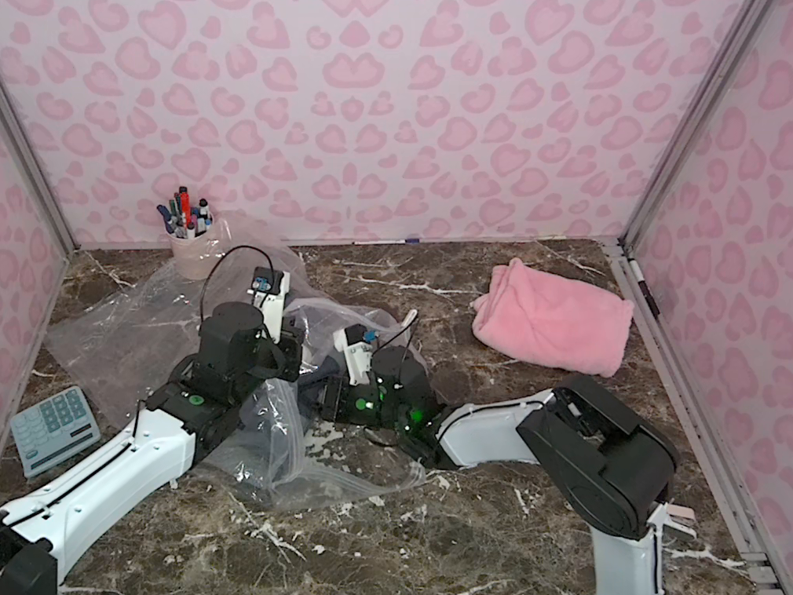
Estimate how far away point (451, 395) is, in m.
1.010
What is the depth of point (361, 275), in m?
1.185
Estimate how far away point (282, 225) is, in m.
1.247
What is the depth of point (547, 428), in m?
0.539
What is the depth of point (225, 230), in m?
1.201
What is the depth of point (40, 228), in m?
1.178
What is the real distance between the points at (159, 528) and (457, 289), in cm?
68.4
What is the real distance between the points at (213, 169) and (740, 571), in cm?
106.0
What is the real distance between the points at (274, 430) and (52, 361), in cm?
48.6
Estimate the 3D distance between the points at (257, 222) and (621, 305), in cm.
71.3
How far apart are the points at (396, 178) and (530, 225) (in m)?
0.325
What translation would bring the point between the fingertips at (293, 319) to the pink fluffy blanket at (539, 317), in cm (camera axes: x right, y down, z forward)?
43.4, 0.6, 22.1
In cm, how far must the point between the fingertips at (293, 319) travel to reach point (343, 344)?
9.2
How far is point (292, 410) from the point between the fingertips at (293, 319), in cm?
12.9
